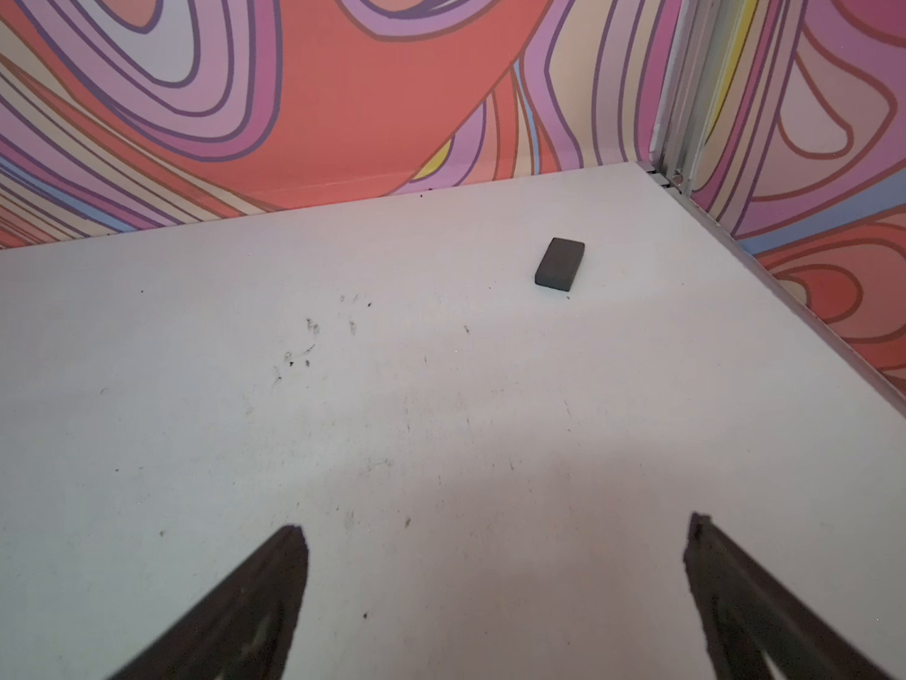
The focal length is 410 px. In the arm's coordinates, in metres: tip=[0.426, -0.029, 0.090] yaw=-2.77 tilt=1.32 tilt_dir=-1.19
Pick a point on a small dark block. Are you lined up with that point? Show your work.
Small dark block: pixel (559, 263)
Where the gripper would land if lowered vertically: (495, 641)
Gap right in the picture ≈ 0.050 m
Gap up in the picture ≈ 0.200 m
Picture right, in the arm's axes = (cos(yaw), sin(yaw)) = (cos(-2.77), sin(-2.77)) = (-0.932, -0.363)
Picture up, in the arm's axes = (-sin(yaw), cos(yaw)) = (0.363, -0.932)
Move = gap right × picture right + gap up × picture up = 0.050 × (-0.932, -0.363) + 0.200 × (0.363, -0.932) = (0.026, -0.205) m
Goal = tip + move = (0.426, -0.029) + (0.026, -0.205) = (0.452, -0.234) m
Length of the move = √(0.026² + (-0.205)²) = 0.207 m
Lined up (within 0.02 m)? 0.207 ≥ 0.02, so no
